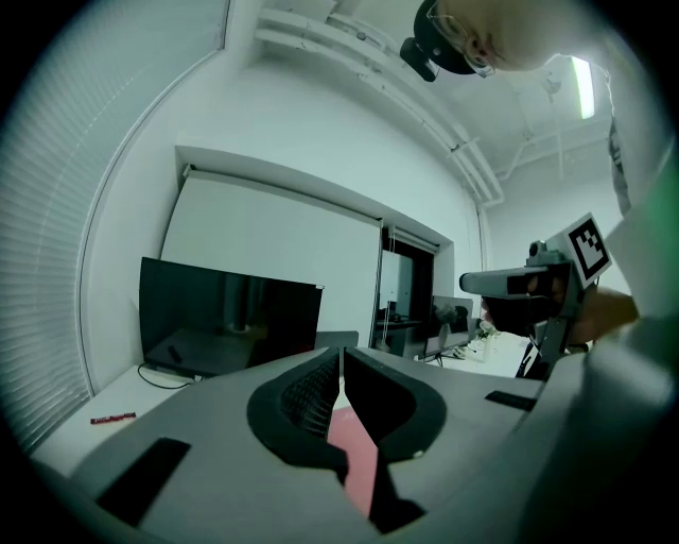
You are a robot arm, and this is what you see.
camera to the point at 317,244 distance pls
37.8 inches.

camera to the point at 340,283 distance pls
39.8 inches.

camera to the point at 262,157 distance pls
26.7 inches.

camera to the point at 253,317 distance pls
18.5 inches.

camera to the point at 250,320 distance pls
18.4 inches.

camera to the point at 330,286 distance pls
38.6 inches.

